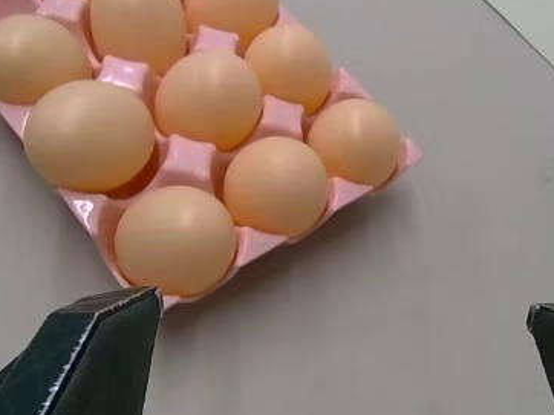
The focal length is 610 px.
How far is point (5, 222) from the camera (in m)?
0.228
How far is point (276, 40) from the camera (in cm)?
25.8
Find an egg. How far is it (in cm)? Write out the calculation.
Location: (91, 127)
Endpoints: (23, 137), (153, 137)
Size in pixels = 153 - 23 = 130 px
Real size ≈ 4.4 cm
Distance from the camera = focal length × real size / size in pixels = 610 × 4.4 / 130 = 20.6 cm
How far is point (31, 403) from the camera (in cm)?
6.1
